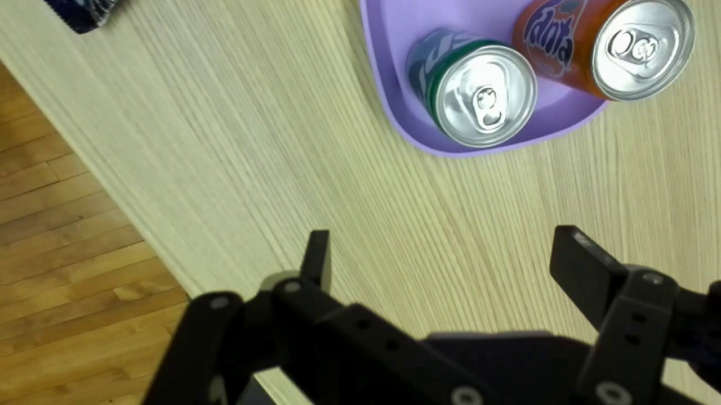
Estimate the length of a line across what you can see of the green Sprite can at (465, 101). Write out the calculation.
True size ~ 5.4 cm
Edges: (455, 140), (483, 38)
Apparent size = sqrt((483 - 455)**2 + (140 - 38)**2) = 106 px
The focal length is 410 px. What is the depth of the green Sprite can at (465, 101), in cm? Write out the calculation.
Distance from the camera = focal length * true size / apparent size = 410 * 5.4 / 106 = 20.9 cm
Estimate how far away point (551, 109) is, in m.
0.325
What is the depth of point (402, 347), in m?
0.081
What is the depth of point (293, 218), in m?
0.362
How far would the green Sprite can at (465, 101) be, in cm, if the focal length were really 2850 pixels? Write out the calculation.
Distance from the camera = focal length * true size / apparent size = 2850 * 5.4 / 106 = 145.2 cm
